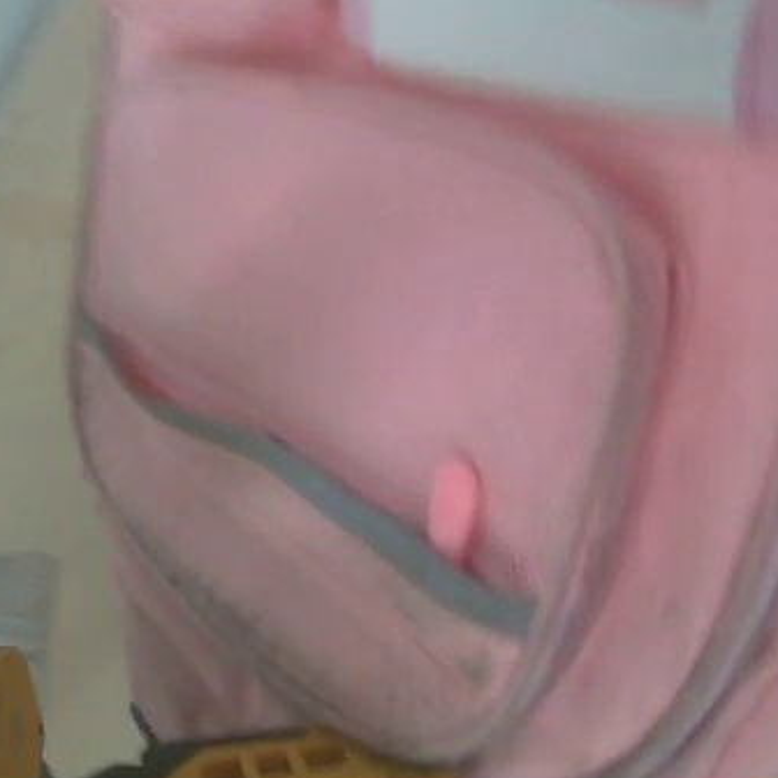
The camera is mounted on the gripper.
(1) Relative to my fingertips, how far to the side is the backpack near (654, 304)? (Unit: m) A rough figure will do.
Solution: right: 0.03 m
